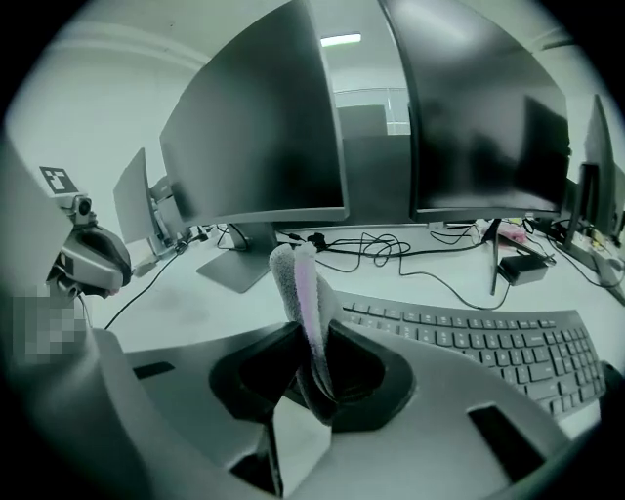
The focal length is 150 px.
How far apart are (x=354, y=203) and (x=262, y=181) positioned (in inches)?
11.24

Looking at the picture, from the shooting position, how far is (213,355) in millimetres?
49

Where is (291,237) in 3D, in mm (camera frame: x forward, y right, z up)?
(401, -62, 31)

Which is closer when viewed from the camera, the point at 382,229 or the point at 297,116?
the point at 297,116

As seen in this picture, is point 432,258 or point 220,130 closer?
point 220,130

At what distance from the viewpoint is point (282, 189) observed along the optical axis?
0.615 feet

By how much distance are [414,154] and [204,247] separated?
65.1 centimetres

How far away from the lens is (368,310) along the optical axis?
0.503 ft

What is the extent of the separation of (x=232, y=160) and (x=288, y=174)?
112mm

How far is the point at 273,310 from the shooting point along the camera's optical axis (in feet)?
0.670

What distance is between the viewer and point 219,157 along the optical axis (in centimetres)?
20.8

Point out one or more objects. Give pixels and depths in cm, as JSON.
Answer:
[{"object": "folded grey-lilac cloth", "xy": [305, 303], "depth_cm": 8.4}]

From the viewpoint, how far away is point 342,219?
17.0cm

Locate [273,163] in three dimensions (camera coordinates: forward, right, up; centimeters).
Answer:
(17.4, -5.3, 11.2)

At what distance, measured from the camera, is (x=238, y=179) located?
0.212 meters

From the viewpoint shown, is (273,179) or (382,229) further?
(382,229)

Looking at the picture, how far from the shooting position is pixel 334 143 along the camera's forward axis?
5.27 inches

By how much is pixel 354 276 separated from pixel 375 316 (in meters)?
0.105
